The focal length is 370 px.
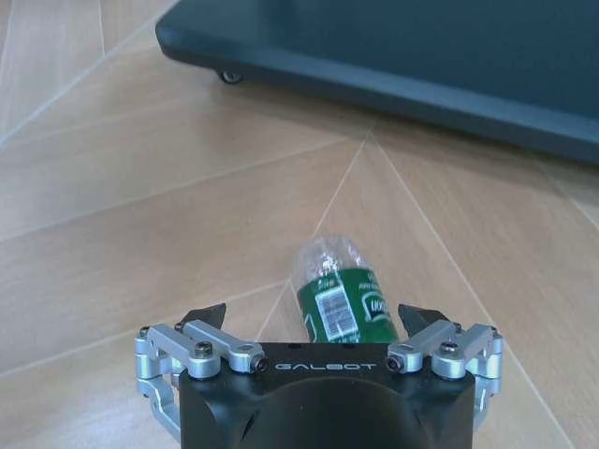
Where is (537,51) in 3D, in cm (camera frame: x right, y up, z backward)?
(22.4, 16.2, -33.5)

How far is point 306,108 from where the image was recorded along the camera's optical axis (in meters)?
0.436

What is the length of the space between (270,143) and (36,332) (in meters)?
0.284

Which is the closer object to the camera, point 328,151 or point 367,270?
point 367,270

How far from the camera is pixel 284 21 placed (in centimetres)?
38.4

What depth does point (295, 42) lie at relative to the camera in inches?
14.32

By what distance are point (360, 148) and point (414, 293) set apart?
0.170m

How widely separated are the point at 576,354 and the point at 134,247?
0.380 m

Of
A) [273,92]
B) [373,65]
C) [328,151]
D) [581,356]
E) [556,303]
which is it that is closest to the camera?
[581,356]

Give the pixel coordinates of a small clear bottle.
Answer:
(339,297)

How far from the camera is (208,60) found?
38.3 centimetres

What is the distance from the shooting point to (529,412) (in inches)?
10.10

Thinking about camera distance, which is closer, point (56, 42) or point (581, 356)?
point (581, 356)

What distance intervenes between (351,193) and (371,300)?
0.146 meters

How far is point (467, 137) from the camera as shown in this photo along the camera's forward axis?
398mm

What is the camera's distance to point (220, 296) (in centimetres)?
31.6

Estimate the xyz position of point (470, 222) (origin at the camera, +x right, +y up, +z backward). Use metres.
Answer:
(0.164, 0.005, -0.341)

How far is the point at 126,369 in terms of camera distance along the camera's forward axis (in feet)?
0.945
